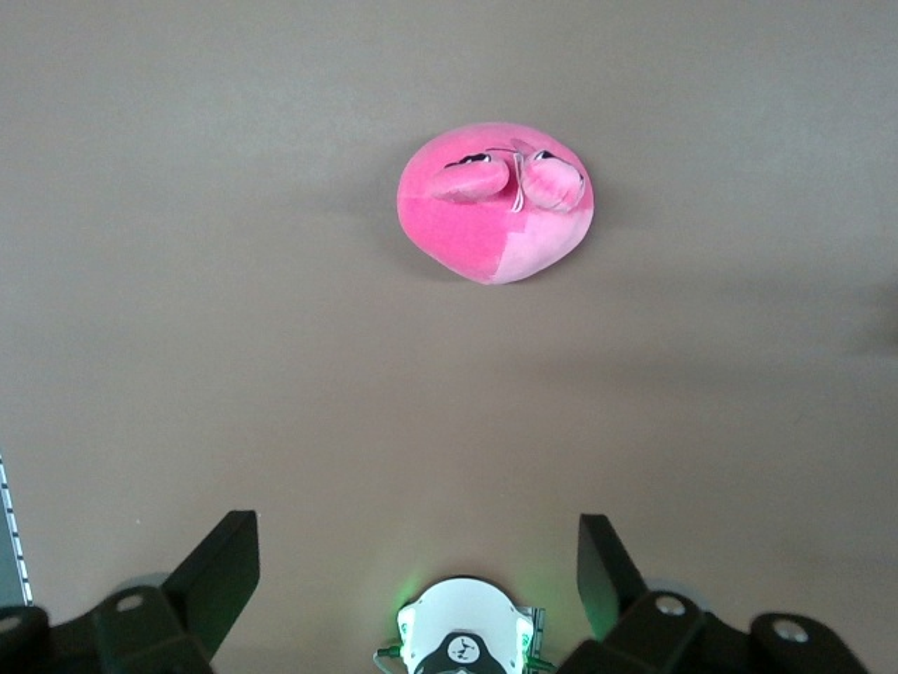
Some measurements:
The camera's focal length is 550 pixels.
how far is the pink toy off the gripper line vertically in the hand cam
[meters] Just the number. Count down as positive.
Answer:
-0.138
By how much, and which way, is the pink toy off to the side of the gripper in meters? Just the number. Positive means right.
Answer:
+0.044
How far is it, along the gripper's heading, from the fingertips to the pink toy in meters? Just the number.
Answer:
0.298
